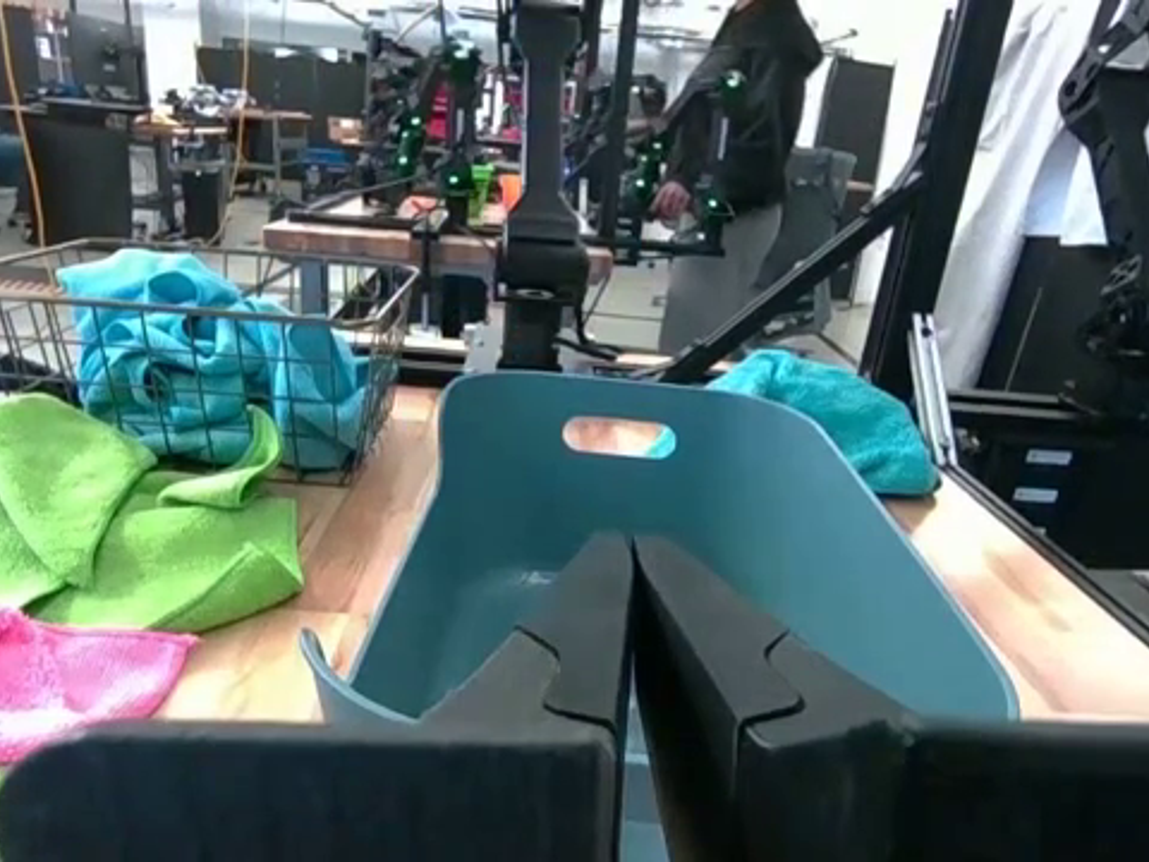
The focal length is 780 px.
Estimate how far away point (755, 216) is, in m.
2.052
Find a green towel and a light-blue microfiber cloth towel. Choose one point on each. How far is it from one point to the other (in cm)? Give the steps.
Green towel: pixel (99, 539), depth ~ 41.8 cm
Light-blue microfiber cloth towel: pixel (173, 369), depth ~ 50.7 cm
Gap across the image ~ 10.0 cm
Depth gap = 50.7 - 41.8 = 8.9 cm
Total distance = sqrt(gap across the image**2 + depth gap**2) = sqrt(10.0**2 + 8.9**2) = 13.4 cm
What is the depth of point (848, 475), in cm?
33.0
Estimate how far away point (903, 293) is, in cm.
74.9
